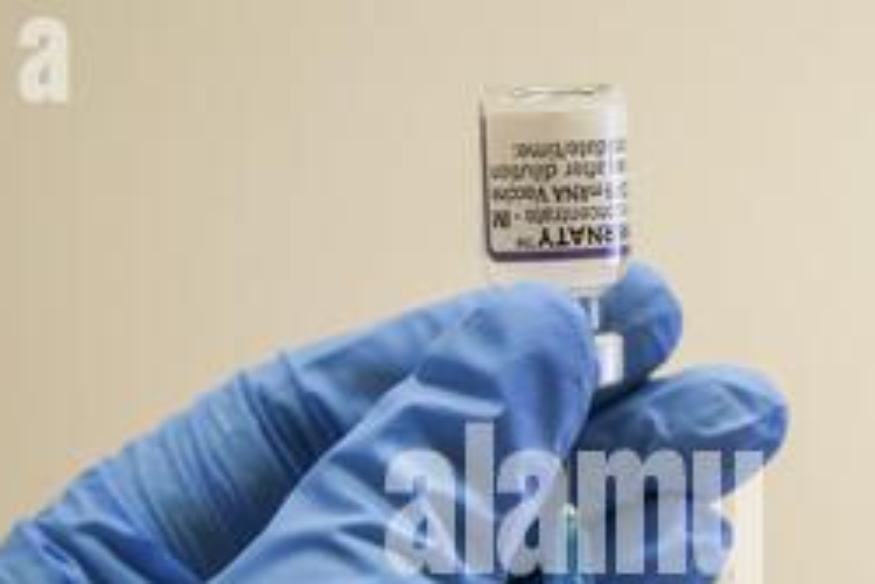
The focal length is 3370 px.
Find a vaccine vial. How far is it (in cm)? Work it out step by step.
Location: (558, 194)
Edges: (537, 85), (603, 382)
Span in pixels = √((603 - 537)² + (382 - 85)²) = 304 px
Real span ≈ 3.4 cm
Distance from the camera = focal length · real span / span in pixels = 3370 · 3.4 / 304 = 37.7 cm
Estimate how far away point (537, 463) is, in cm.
39.8
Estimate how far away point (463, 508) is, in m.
0.393
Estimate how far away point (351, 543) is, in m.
0.390
